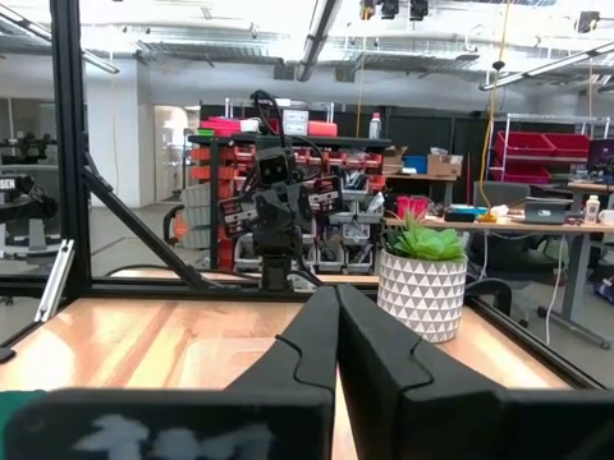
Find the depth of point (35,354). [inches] The distance from the camera to point (35,354) is 20.7in.
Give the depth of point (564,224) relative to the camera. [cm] Point (564,224) has a depth from the camera of 258.0cm.
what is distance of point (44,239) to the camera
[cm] In this image, the depth of point (44,239) is roughly 274.0cm.
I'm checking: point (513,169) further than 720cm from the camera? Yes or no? no
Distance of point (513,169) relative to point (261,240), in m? Point (261,240) and point (513,169) are 4.035m apart.
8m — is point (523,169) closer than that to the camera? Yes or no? yes
